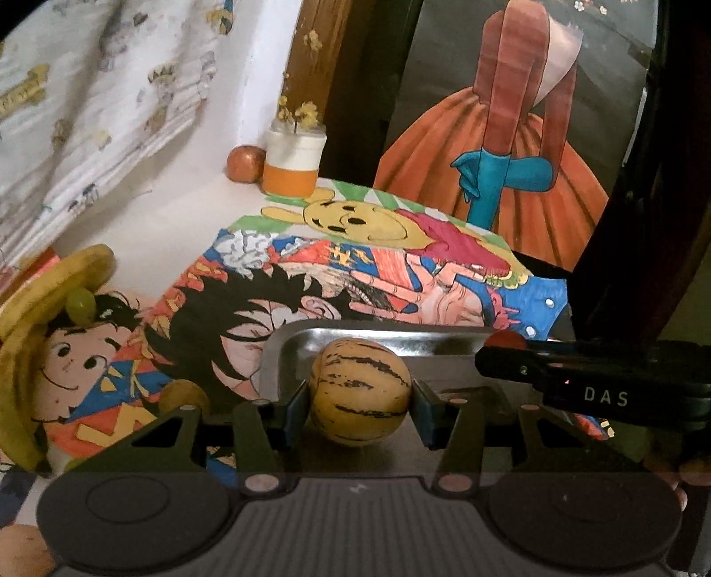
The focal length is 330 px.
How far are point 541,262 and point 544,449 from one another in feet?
2.804

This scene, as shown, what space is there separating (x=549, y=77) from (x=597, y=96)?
14.3cm

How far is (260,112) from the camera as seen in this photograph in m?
0.462

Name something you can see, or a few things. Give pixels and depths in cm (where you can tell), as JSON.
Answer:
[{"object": "shiny metal tray", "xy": [382, 340]}, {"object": "reddish round fruit", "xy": [245, 163], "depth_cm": 43.7}, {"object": "patterned cloth", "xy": [89, 111]}, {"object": "green grape", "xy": [81, 304], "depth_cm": 16.7}]

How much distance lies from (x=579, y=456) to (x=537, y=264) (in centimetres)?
85.5

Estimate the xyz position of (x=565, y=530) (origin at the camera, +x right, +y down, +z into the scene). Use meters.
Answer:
(0.036, 0.038, 0.039)

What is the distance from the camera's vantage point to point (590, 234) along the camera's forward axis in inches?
28.02

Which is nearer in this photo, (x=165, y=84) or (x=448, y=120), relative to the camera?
(x=165, y=84)

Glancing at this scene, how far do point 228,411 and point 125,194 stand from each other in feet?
0.931

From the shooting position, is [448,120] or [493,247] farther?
[448,120]

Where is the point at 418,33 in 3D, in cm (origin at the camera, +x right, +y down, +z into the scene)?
(12.8, -58.2, 51.0)

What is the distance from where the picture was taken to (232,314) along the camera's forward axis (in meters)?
0.225

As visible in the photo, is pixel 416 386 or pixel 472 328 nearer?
pixel 416 386

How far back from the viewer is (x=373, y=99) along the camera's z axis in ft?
2.014

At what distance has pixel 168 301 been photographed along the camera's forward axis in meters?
0.217

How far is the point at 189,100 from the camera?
0.935 ft

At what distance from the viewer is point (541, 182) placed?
0.662 m

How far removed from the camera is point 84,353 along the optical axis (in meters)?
0.156
